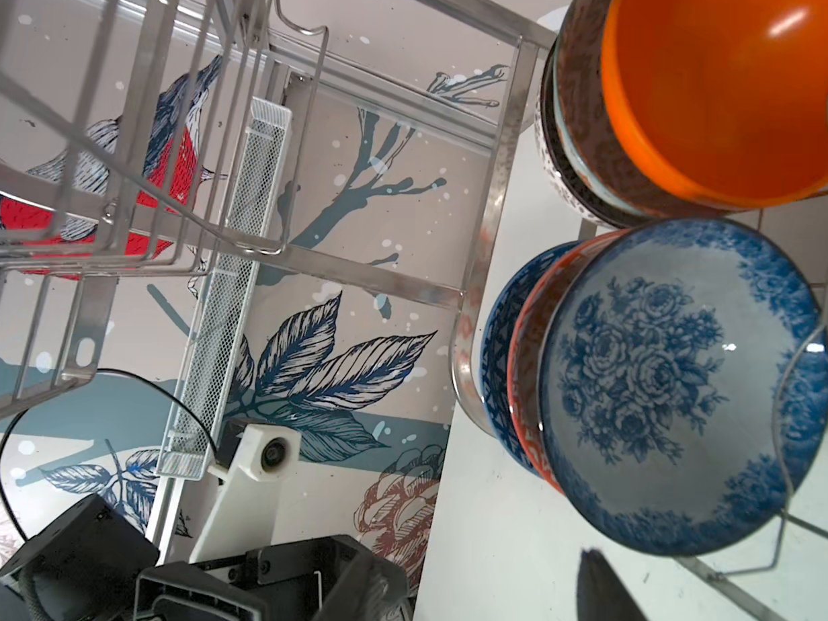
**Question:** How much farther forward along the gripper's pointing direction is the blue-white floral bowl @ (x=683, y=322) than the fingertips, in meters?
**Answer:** The blue-white floral bowl @ (x=683, y=322) is 0.116 meters ahead.

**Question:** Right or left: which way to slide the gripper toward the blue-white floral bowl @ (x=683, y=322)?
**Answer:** Right, that's it.

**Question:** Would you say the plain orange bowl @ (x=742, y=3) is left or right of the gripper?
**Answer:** Hmm, right.

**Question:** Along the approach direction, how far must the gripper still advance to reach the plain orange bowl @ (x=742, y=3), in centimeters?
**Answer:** 15.4 centimeters.

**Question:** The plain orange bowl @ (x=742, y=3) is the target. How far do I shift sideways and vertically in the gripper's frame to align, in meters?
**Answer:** The alignment correction needed for the plain orange bowl @ (x=742, y=3) in the tool frame is 0.110 meters right and 0.111 meters up.

